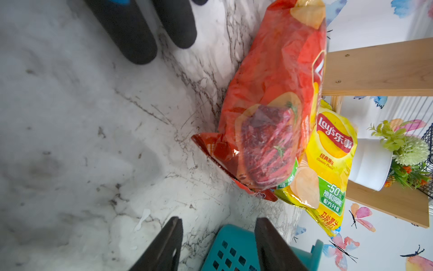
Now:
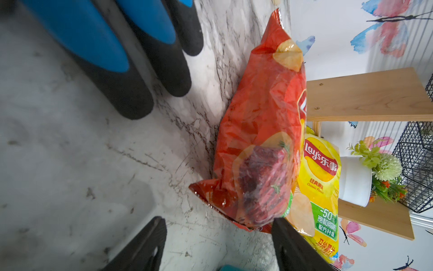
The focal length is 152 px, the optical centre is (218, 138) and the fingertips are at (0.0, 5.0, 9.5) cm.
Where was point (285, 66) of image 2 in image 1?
[303, 22]
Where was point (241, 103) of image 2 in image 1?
[250, 65]
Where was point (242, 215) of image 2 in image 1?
[243, 173]
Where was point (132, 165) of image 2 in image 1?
[139, 113]
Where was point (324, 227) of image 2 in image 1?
[329, 202]
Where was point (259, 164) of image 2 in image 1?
[263, 122]
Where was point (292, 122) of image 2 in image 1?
[304, 83]
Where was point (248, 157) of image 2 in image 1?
[252, 115]
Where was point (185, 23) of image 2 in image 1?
out of view
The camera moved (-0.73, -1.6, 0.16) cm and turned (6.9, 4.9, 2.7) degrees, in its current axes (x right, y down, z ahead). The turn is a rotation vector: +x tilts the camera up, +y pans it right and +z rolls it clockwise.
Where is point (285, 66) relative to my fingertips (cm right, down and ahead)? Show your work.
Match in image 1: (303, 22)
Lens distortion: small, but non-square pixels can throw off triangulation
Depth by eye ≈ 15.1 cm
Right of the camera ≈ 6.7 cm
Down from the camera ≈ -6.7 cm
From the fingertips = (right, down, depth) - fingertips = (6.7, -6.7, 15.1) - (0.0, 5.0, 9.5) = (6.7, -11.7, 5.6) cm
Between the fingers? no
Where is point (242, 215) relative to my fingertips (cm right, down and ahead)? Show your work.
Match in image 1: (243, 173)
Lens distortion: small, but non-square pixels can throw off triangulation
Depth by eye ≈ 11.3 cm
Right of the camera ≈ 1.8 cm
Down from the camera ≈ 5.4 cm
From the fingertips = (right, down, depth) - fingertips = (1.8, 5.4, 11.3) - (0.0, 5.0, 9.5) = (1.8, 0.4, 1.8) cm
Between the fingers? maybe
